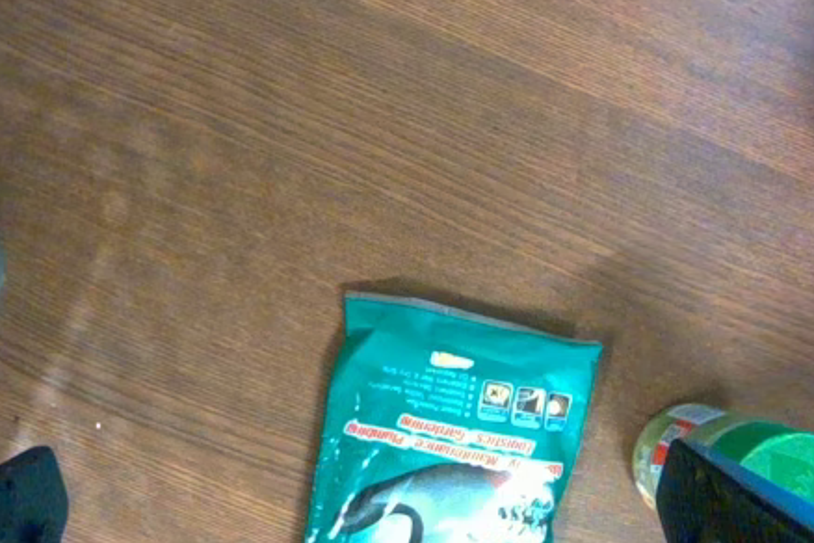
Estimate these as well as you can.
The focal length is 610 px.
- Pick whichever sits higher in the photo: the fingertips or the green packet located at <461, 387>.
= The green packet located at <461, 387>.
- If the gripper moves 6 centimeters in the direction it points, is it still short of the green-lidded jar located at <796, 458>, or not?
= Yes.
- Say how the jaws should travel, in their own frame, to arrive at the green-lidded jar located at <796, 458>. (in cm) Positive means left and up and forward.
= [-18.5, -11.5, 12.3]
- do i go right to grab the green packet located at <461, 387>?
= Yes.
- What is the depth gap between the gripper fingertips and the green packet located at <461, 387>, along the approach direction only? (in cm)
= 18.1
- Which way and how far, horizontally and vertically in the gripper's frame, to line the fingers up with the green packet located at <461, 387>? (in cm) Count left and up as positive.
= [-5.0, -12.2]
